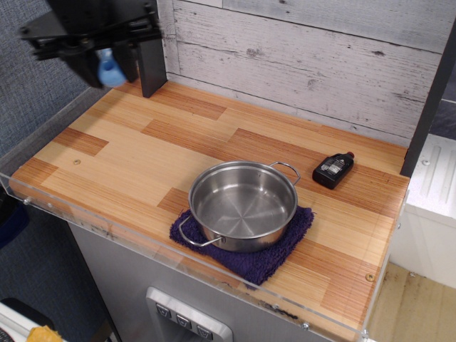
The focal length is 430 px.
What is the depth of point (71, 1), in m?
0.286
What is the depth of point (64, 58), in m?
0.331
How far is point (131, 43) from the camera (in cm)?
33.3
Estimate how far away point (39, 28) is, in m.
0.319
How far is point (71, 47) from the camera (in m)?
0.328
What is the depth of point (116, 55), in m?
0.334
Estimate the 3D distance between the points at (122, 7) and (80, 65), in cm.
5.8
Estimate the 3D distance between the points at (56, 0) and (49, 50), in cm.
5.9
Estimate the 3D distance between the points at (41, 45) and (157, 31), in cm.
9.1
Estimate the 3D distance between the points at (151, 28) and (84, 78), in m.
0.073
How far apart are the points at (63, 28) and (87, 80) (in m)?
0.056
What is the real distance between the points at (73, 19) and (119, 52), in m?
0.041
